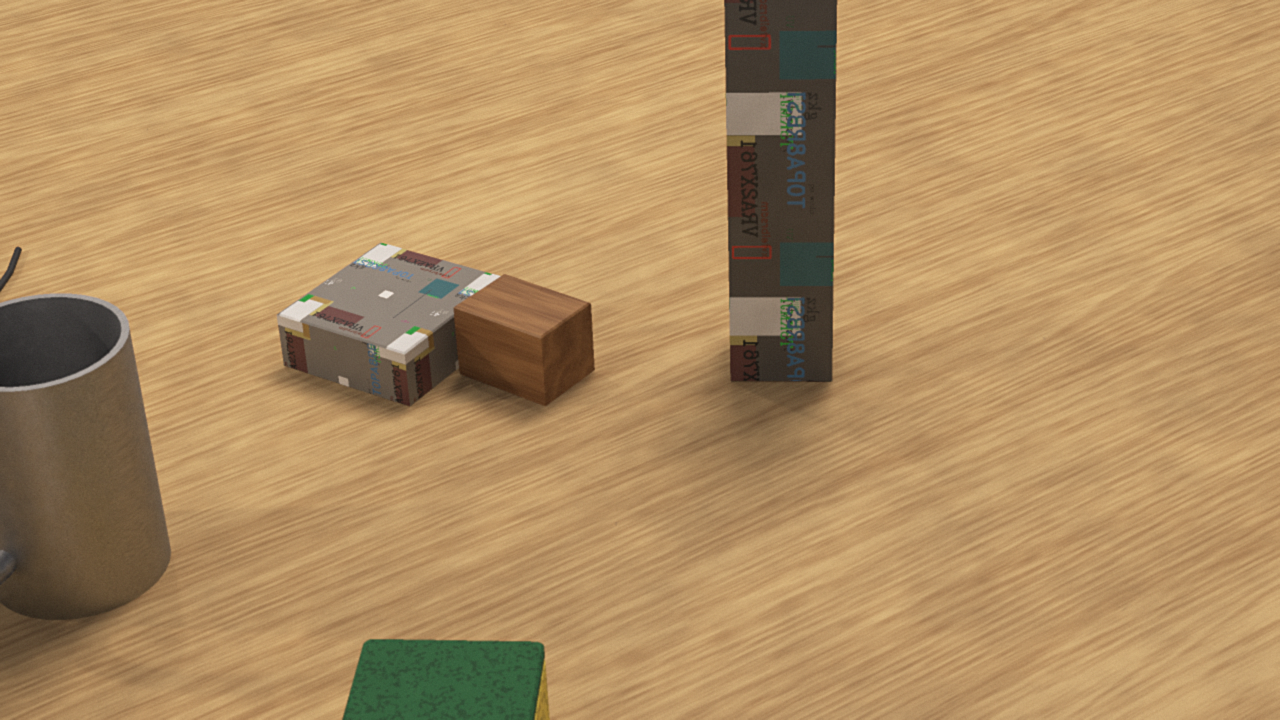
the box @ 381,323 distance from viewpoint ... 99.3 cm
range to the point at 731,356 ... 98.7 cm
the point at 433,716 distance to camera ... 74.4 cm
viewer distance to the block @ 524,339 ... 96.9 cm
the point at 409,371 depth ... 97.8 cm
the point at 754,144-the point at 960,129 closer to camera ... The point at 754,144
camera depth of the point at 158,437 ... 97.2 cm
